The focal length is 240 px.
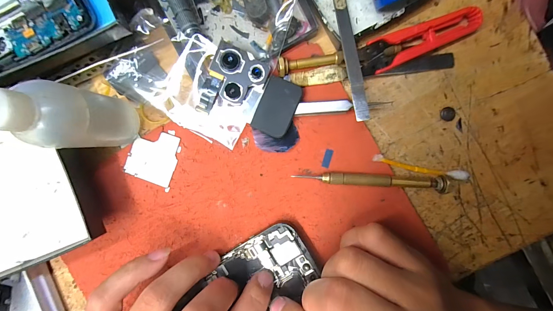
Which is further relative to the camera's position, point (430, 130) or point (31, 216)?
point (31, 216)

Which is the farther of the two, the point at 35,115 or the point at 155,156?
the point at 155,156

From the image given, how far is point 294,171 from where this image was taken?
18.6cm

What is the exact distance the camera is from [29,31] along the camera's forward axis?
0.143 m

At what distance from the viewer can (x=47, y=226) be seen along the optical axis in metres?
0.229

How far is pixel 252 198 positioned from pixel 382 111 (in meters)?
0.120

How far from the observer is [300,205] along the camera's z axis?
0.187m

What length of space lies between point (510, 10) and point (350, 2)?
0.118 meters

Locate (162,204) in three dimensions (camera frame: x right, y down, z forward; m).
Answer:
(-0.089, 0.038, 0.190)

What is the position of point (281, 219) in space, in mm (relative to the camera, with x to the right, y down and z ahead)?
(3, 49, 188)

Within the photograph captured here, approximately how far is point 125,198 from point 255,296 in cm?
12.4

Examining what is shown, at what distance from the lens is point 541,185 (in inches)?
7.32

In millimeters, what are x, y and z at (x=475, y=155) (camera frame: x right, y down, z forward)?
(151, 0, 187)

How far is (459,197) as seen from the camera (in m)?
0.189

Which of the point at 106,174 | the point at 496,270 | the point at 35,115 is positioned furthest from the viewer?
the point at 496,270

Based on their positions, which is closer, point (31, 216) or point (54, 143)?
point (54, 143)

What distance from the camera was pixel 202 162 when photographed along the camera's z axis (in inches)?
7.43

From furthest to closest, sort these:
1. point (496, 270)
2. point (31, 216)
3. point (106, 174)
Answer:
point (496, 270), point (31, 216), point (106, 174)

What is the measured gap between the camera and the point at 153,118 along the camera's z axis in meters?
0.193

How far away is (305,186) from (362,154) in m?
0.050

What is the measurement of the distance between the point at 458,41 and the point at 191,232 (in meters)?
0.250

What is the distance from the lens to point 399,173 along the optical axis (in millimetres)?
190

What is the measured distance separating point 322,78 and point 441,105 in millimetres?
94
